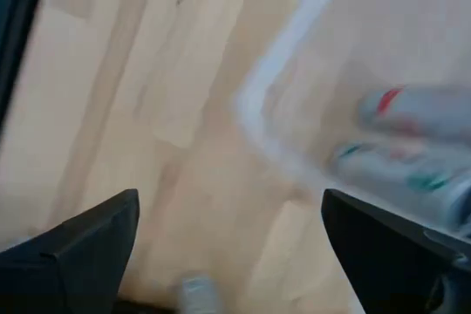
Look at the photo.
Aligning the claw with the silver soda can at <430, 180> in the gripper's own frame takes 7.1 in right and 1.9 in down.
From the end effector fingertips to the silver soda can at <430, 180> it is 8.8 in.
